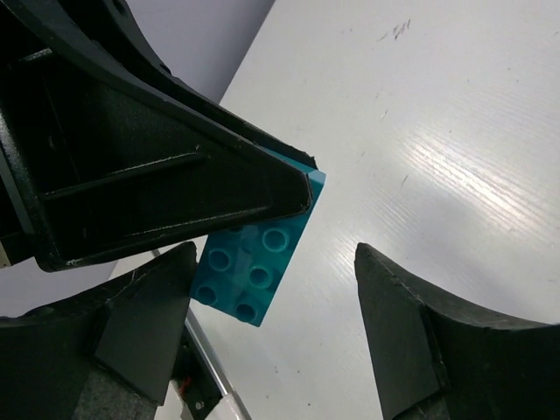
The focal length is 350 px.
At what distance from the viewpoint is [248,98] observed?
0.57 metres

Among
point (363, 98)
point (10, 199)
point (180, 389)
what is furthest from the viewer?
point (180, 389)

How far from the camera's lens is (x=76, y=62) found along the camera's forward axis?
0.313 feet

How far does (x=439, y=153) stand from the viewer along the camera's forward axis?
36.4cm

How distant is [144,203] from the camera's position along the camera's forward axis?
11.2cm

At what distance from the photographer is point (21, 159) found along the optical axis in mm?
97

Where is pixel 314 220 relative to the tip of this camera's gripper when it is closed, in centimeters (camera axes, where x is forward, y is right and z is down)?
(30.4, 4.2, -0.3)

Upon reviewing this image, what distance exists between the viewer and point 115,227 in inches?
4.52

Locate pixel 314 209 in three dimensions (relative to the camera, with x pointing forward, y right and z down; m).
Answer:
(0.456, 0.037, 0.002)

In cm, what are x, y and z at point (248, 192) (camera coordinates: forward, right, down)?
(11.0, -1.2, -0.5)

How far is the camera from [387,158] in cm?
40.1

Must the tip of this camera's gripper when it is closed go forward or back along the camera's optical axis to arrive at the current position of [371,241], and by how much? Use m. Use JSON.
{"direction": "forward", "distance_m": 0.250}

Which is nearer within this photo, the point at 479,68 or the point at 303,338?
the point at 479,68

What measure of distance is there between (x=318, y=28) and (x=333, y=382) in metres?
0.48

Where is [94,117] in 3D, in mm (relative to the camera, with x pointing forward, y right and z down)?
(107, -60, -28)

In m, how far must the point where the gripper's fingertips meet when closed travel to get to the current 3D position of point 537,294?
0.27

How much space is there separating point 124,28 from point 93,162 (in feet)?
0.20

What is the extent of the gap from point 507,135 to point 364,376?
0.29 meters

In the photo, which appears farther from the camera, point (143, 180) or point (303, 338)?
point (303, 338)

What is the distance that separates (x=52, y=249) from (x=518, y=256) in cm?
34.8

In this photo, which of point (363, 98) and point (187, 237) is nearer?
point (187, 237)

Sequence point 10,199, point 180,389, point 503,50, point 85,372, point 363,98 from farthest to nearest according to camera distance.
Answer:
point 180,389
point 363,98
point 503,50
point 10,199
point 85,372

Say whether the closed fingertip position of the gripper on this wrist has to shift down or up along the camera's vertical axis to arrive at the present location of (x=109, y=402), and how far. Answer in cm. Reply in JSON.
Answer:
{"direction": "down", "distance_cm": 2.7}

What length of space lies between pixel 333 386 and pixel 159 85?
15.25 inches

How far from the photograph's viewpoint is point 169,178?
110 mm

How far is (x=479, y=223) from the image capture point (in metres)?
0.33

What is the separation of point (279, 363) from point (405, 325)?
413 millimetres
